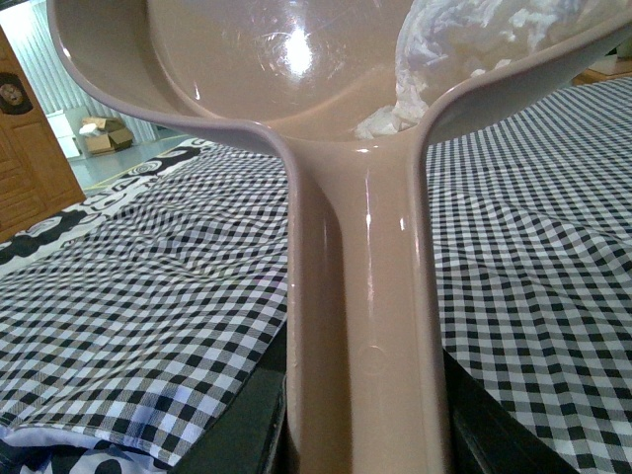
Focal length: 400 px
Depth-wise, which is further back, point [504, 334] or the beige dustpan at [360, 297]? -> The farther one is point [504, 334].
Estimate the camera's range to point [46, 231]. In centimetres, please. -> It's 92.4 cm away.
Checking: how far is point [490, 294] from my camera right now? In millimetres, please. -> Estimated at 427 mm.
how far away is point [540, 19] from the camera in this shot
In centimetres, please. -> It's 10.2 cm away.
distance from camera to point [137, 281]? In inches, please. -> Close to 19.3 in.
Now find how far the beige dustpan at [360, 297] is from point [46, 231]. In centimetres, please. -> It comes to 105.7 cm.
